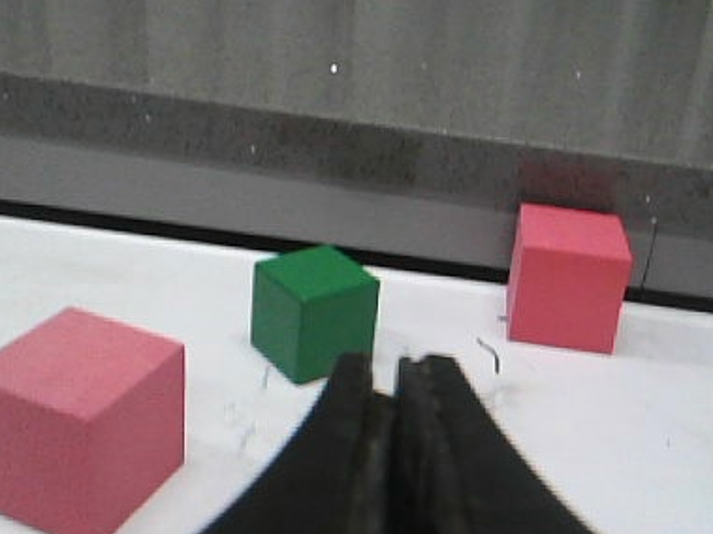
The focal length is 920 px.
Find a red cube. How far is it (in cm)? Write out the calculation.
Pixel: (72, 412)
Opposite edges: (36, 526), (105, 317)
Span in the image = √((105 - 36)² + (526 - 317)²) = 220 px
Real span ≈ 8.3 cm
Distance = focal length · real span / span in the image = 920 · 8.3 / 220 = 34.7 cm
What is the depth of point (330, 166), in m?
0.576
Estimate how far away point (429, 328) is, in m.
0.529
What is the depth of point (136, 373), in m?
0.356
